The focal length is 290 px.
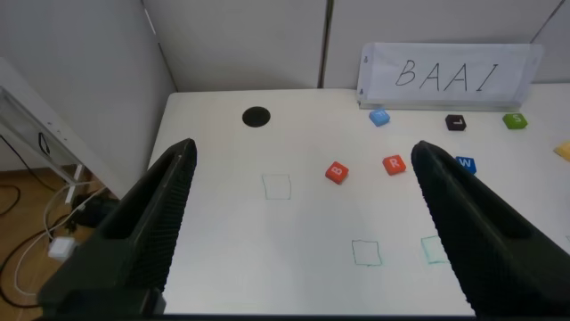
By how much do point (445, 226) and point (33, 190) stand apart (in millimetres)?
1759

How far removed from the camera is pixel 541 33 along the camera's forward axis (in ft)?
1.804

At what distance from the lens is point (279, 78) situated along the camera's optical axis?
639 millimetres

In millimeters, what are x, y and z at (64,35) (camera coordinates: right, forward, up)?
(-259, 343, 150)

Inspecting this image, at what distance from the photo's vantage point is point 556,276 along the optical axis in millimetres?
65

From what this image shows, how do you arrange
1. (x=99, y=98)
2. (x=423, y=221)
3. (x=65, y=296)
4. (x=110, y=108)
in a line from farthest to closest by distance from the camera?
1. (x=423, y=221)
2. (x=110, y=108)
3. (x=99, y=98)
4. (x=65, y=296)

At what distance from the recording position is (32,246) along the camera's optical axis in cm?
119.2

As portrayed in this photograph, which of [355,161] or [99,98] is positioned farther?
[355,161]

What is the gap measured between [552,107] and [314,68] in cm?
51.5

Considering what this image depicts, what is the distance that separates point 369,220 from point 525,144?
364mm

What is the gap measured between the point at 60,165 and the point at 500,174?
1563 mm

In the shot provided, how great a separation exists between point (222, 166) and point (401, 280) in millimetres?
350

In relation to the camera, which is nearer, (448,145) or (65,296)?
(65,296)

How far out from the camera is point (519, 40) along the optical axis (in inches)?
22.04

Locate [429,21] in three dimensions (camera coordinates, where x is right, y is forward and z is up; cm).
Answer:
(27.7, 52.6, 25.4)

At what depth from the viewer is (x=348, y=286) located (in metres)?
0.415

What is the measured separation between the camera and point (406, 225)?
467 millimetres

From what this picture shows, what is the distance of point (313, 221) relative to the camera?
47.2 centimetres

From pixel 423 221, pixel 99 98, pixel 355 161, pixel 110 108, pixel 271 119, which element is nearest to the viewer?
pixel 99 98

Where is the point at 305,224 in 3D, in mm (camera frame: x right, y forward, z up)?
(43, 470, -105)

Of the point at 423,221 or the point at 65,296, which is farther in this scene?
the point at 423,221

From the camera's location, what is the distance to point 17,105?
31.4cm

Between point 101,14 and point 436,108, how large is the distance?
62.7cm
